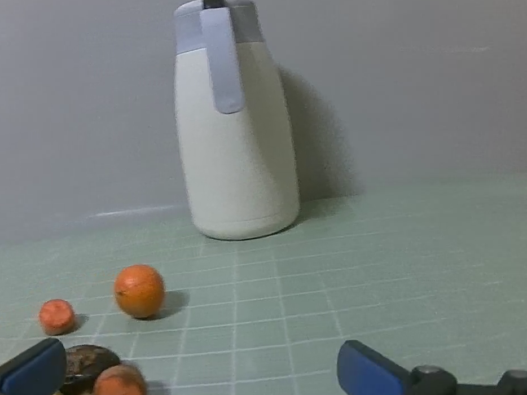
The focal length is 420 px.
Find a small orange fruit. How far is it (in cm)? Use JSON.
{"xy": [139, 289], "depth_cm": 32.0}
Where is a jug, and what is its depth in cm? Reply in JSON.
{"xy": [233, 126], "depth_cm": 41.4}
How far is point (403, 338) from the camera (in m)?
0.251
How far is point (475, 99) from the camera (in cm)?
48.9
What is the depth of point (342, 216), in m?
0.485
